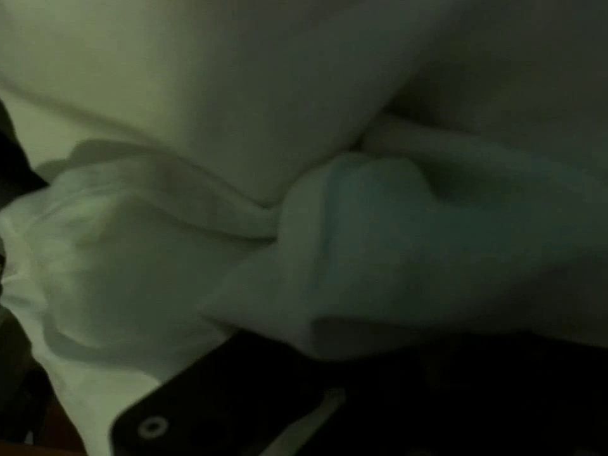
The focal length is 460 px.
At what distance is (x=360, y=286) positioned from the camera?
0.08 m

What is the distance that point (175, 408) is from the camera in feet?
0.28

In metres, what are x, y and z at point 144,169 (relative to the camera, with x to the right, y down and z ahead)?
(-0.037, -0.014, 0.109)

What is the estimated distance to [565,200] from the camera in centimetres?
7.8

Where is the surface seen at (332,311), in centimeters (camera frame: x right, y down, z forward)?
(0.5, 1.5, 8.5)

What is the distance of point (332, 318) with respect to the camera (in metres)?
0.09

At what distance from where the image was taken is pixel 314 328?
0.09m

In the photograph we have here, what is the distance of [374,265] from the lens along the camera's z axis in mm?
81

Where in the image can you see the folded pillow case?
(146, 272)

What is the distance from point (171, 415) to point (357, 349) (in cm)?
3.7

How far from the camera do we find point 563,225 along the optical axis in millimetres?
78

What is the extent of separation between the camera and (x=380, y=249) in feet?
0.26
